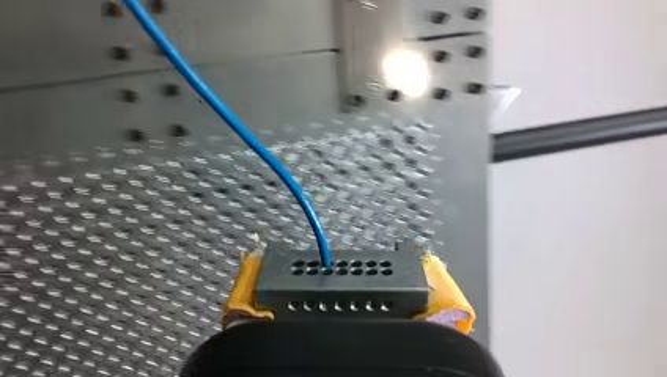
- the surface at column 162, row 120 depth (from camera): 362 mm
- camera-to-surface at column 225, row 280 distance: 406 mm
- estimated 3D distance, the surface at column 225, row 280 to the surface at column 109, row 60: 194 mm
